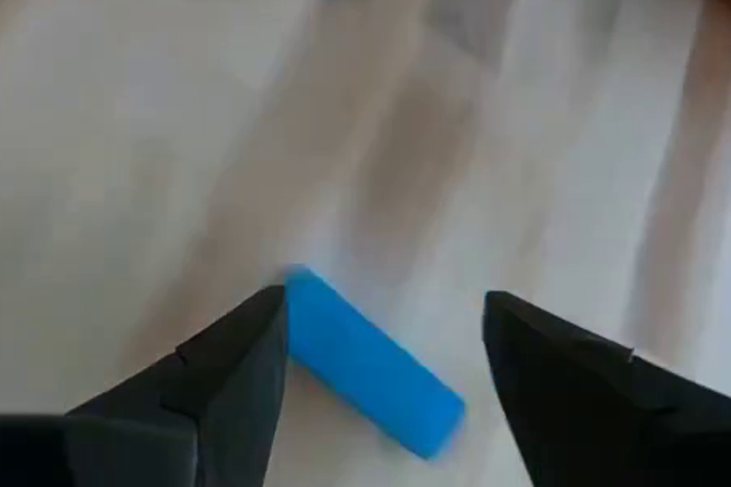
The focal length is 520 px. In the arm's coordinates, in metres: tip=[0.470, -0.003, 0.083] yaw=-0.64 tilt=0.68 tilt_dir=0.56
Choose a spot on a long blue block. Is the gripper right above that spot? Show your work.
Long blue block: at (368, 364)
Where the gripper would land: (317, 331)
Offset right in the image ≈ 0.018 m
Offset up in the image ≈ -0.010 m
Image right, in the arm's axes = (cos(yaw), sin(yaw)) = (cos(-0.64), sin(-0.64)) = (0.802, -0.597)
Image up, in the arm's axes = (-sin(yaw), cos(yaw)) = (0.597, 0.802)
Move = offset right × image right + offset up × image up = 0.018 × (0.802, -0.597) + (-0.010) × (0.597, 0.802) = (0.008, -0.019) m
Goal = tip + move = (0.470, -0.003) + (0.008, -0.019) = (0.478, -0.022) m
Distance to move = √(0.008² + (-0.019)²) = 0.021 m
Lined up (within 0.02 m)? 0.021 ≥ 0.02, so no
